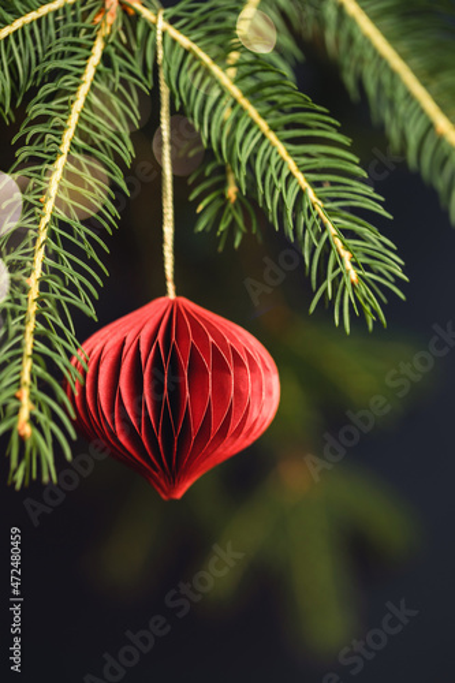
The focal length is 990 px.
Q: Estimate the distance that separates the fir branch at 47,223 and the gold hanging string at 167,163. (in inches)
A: around 2.3 in
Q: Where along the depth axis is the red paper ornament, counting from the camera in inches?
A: around 12.2 in
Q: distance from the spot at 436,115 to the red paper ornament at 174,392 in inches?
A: around 4.6 in
